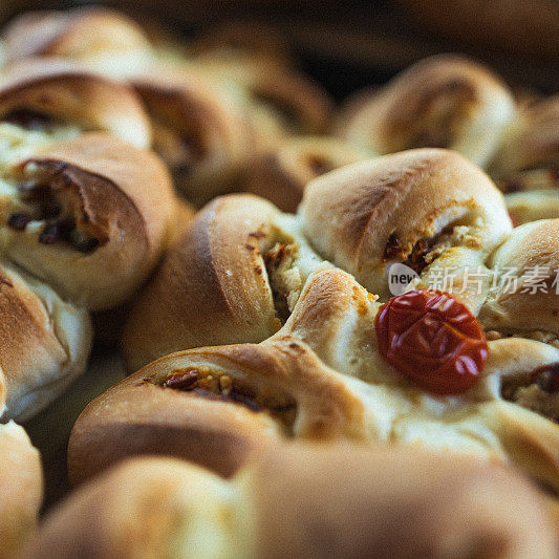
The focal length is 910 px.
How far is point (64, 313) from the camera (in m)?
0.22
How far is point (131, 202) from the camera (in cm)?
21.9
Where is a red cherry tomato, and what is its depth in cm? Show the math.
Position in the image: (432, 341)
Edge pixels: (384, 304), (478, 375)
Size in the image = √((478 - 384)² + (375 - 304)²) = 118 px
Physical size ≈ 2.3 cm
Distance = focal length · physical size / size in the image = 910 · 2.3 / 118 = 17.7 cm
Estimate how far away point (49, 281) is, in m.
0.22
